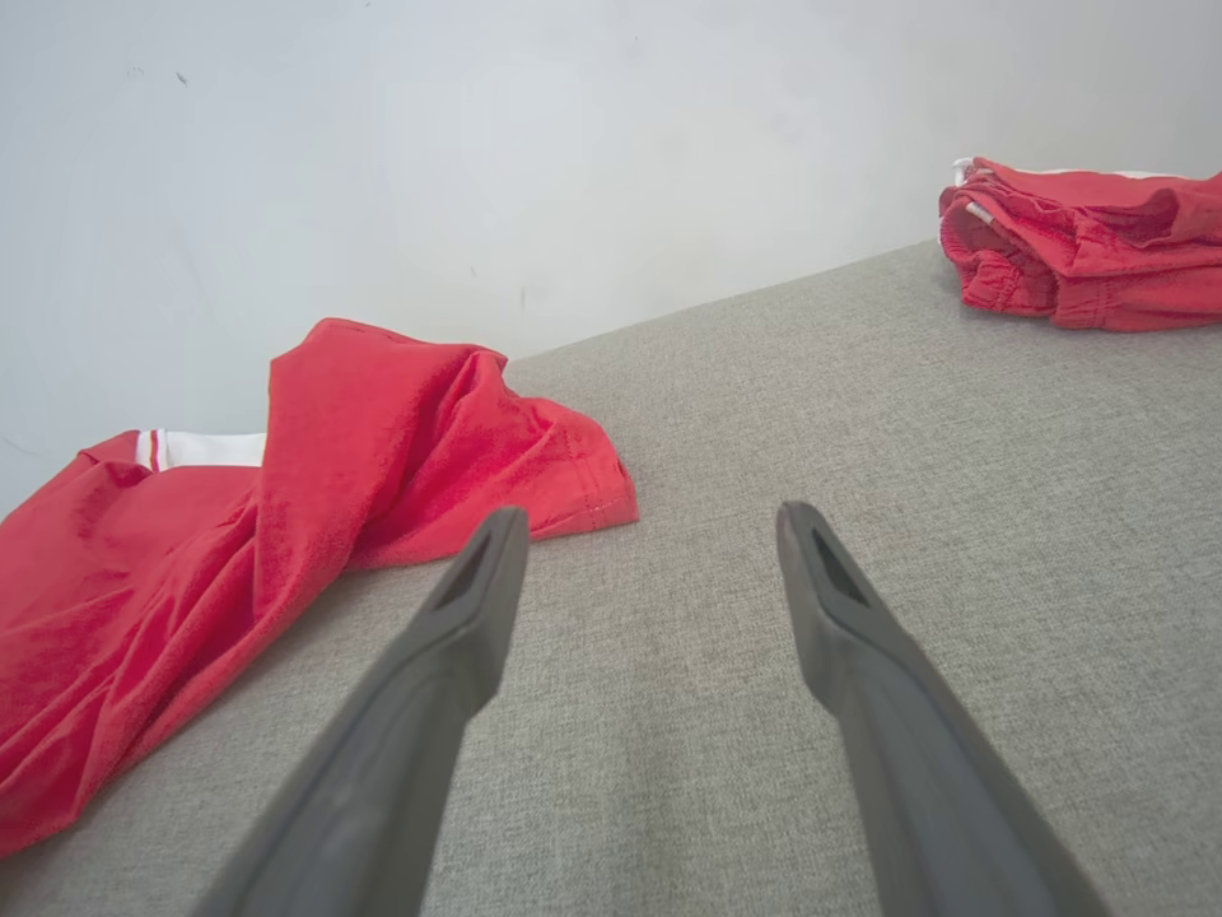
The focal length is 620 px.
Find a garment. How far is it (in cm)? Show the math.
Location: (1128, 250)
Edges: (1180, 177), (1180, 326)
Span in the image = 326 - 177 = 149 px
Real span ≈ 5.7 cm
Distance = focal length × real span / span in the image = 620 × 5.7 / 149 = 23.7 cm
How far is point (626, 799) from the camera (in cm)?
15.9
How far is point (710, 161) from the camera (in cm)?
53.5
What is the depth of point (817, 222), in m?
0.568
